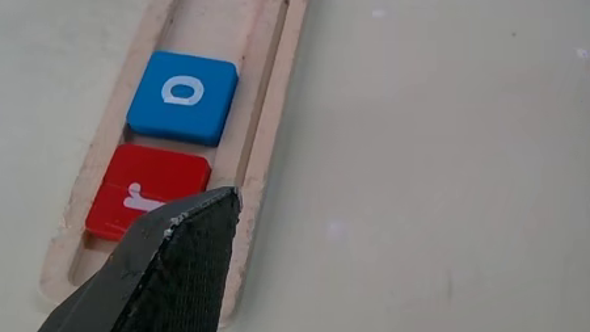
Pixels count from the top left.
Which would the camera see as farther away: the wooden tray at x=231, y=0 or the blue block at x=181, y=103?
Answer:
Looks like the wooden tray.
Measure the width of the blue block at x=181, y=103 from the image. No need to be exact.
Answer:
3 centimetres or so.
